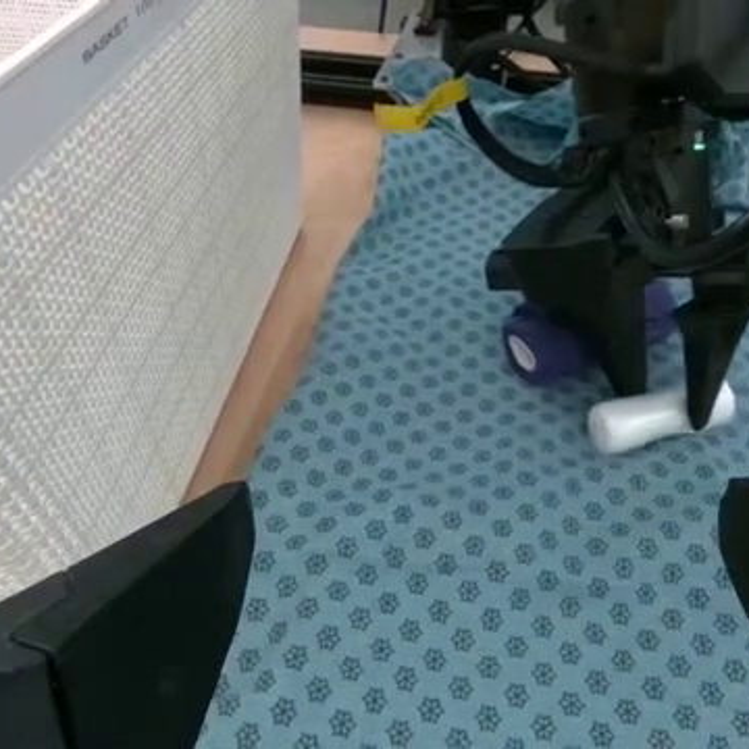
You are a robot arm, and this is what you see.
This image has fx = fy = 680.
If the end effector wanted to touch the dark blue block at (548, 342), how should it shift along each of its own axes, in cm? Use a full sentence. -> The gripper should go 5.9 cm right, 4.9 cm down and 25.4 cm forward.
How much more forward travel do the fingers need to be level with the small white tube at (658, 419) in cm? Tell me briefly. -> Roughly 21.4 cm ahead of the tips.
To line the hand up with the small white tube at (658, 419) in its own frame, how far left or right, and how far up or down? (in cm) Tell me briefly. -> You'd move 10.9 cm right and 7.7 cm down.
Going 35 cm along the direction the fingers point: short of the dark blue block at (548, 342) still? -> no
